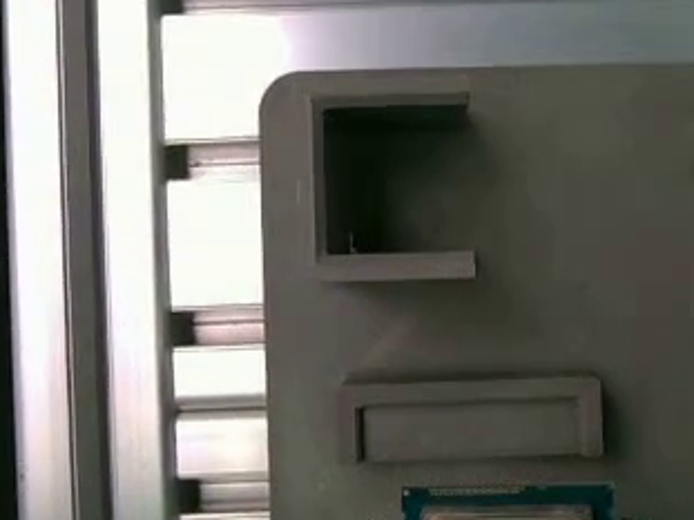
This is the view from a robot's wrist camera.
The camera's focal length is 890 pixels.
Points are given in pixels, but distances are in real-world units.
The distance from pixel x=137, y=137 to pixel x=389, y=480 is 4.0 in.
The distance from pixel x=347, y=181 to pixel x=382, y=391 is 1.8 in.
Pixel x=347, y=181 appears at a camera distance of 7.6 in.
